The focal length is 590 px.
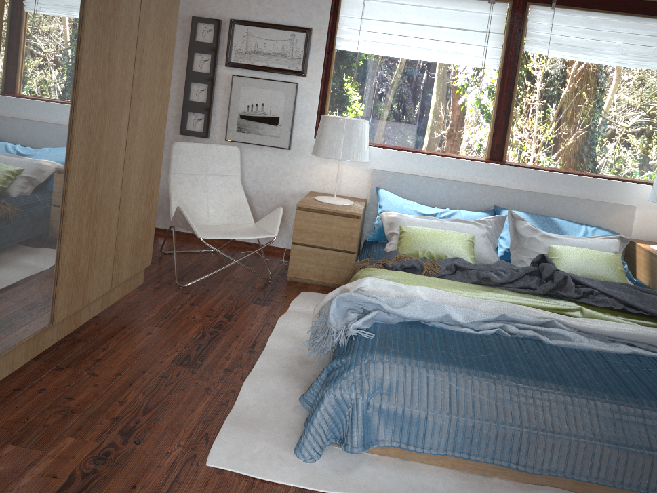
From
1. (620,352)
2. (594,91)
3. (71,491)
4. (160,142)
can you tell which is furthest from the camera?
(594,91)

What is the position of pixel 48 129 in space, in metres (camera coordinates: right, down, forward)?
(-0.98, -0.40, 2.03)

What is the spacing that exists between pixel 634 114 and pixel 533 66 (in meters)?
0.81

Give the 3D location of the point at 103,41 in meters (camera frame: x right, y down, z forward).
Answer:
(-0.89, -0.80, 2.23)

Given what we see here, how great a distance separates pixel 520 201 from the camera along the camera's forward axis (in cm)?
425

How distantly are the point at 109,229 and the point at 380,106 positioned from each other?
2.42 metres

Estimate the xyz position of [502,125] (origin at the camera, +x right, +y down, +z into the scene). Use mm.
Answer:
(1298, -895, 4306)

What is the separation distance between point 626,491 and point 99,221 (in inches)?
86.4

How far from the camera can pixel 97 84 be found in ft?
7.43

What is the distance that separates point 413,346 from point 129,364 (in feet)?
3.91

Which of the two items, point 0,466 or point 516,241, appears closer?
point 0,466

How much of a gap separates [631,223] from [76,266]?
3.62m

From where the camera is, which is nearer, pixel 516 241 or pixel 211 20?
pixel 516 241

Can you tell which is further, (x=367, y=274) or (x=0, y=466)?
(x=367, y=274)

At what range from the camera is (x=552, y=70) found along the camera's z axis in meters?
4.18

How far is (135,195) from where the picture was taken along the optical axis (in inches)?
111

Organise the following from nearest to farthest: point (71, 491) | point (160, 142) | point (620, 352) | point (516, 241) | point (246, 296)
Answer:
1. point (71, 491)
2. point (620, 352)
3. point (160, 142)
4. point (246, 296)
5. point (516, 241)

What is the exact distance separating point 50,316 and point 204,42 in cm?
261

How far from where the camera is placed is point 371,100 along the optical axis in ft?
14.4

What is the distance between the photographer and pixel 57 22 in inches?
76.1

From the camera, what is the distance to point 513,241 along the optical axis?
152 inches

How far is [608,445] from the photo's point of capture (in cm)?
208

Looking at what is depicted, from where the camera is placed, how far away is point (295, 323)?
10.6 feet
